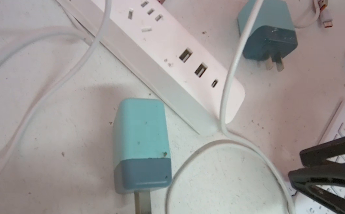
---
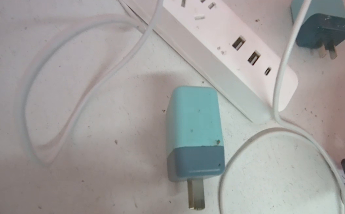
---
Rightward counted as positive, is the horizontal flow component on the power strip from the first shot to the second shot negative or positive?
Positive

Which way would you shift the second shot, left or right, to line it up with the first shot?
Left

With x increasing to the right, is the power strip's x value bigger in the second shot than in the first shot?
Yes

